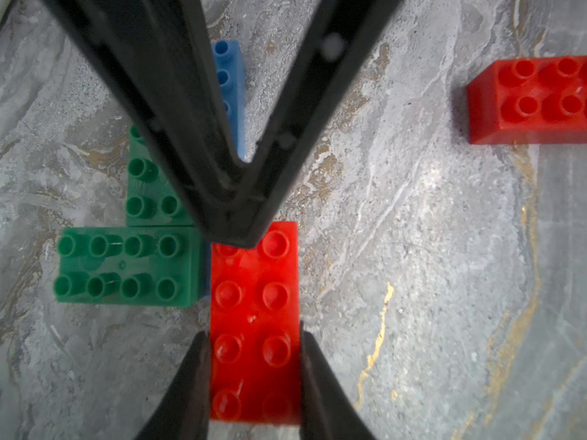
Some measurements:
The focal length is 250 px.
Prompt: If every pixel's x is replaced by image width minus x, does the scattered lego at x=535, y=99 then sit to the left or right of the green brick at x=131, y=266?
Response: left

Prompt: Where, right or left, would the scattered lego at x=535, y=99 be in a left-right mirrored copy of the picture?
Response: left

